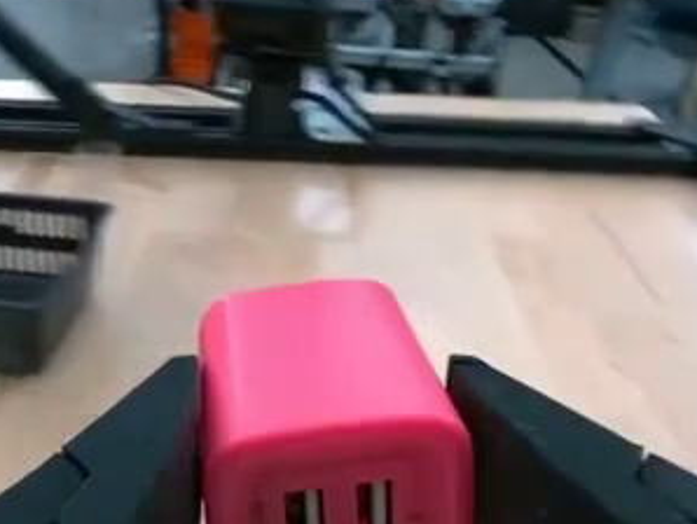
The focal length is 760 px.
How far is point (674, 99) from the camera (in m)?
2.809
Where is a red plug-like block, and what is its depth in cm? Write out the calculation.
Location: (333, 431)
Edges: (205, 461), (471, 450)
Apparent span = √((471 − 205)² + (461 − 450)²) = 266 px
Actual span ≈ 3.0 cm
Depth = focal length × actual span / apparent span = 760 × 3.0 / 266 = 8.6 cm
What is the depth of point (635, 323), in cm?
44.1
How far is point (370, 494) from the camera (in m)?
0.085
